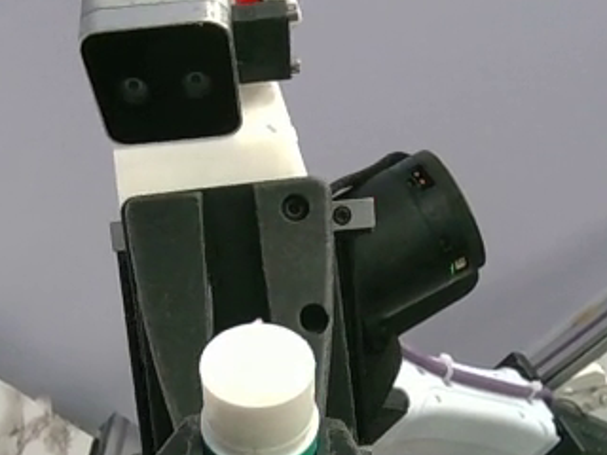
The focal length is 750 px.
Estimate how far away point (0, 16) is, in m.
0.605
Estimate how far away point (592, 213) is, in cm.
73.3
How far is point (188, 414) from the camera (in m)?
0.189
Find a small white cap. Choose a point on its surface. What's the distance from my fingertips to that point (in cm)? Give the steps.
Where the fingertips would meet: at (266, 435), depth ≈ 14.9 cm
Small white cap: at (258, 368), depth ≈ 11.4 cm
Ahead = object depth − fingertip depth = 11.4 − 14.9 = -3.5 cm
Right of the fingertips ≈ 0.0 cm
Down from the fingertips ≈ -1.5 cm
Straight-line distance = √(ahead² + right² + down²) = √((-3.5)² + 0.0² + (-1.5)²) = 3.8 cm
